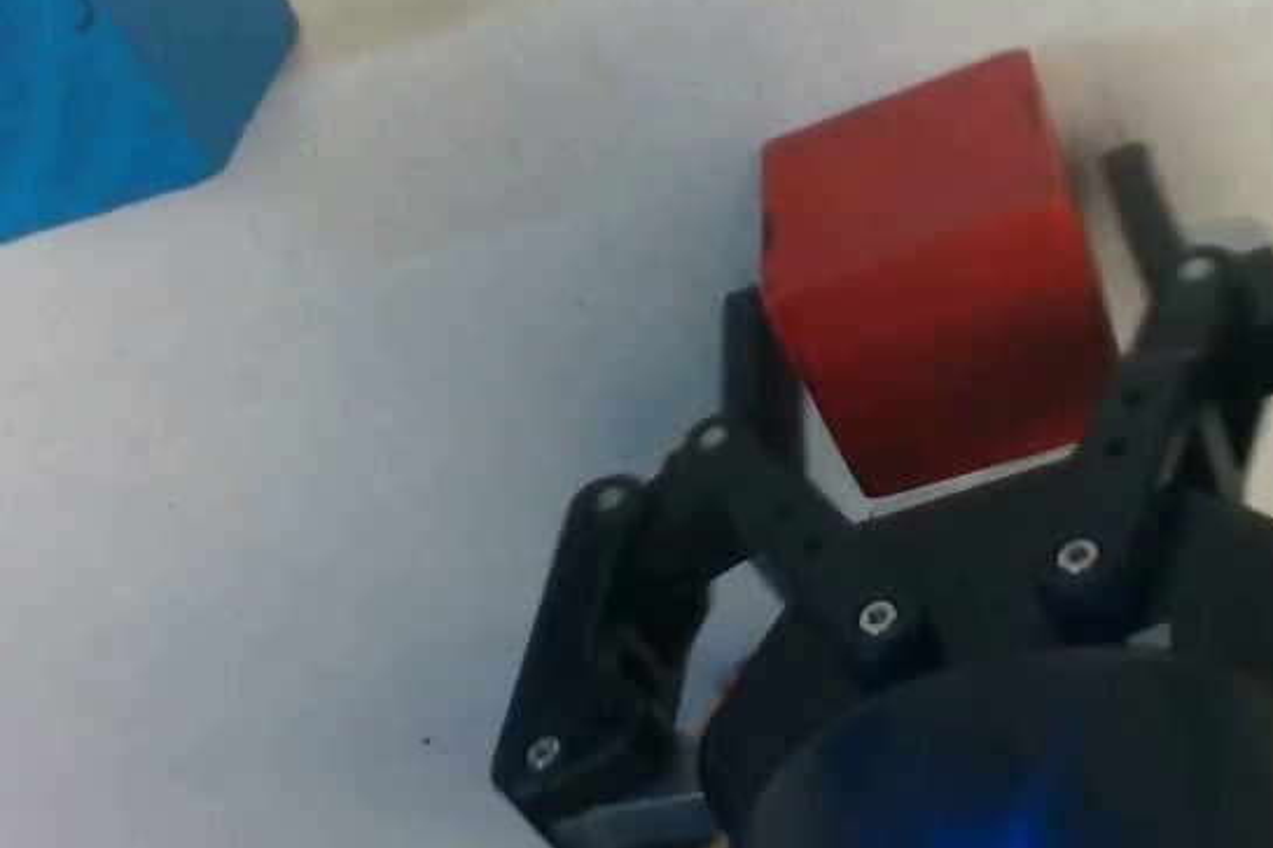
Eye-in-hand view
After mirroring the image left-to-right, would the blue block at (148, 22) sit to the left or right of the red block at (930, 286)? Format: JSON
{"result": "right"}
In a horizontally flipped copy of this photo, which side would the blue block at (148, 22) be on compared with the red block at (930, 286), right or left? Format: JSON
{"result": "right"}
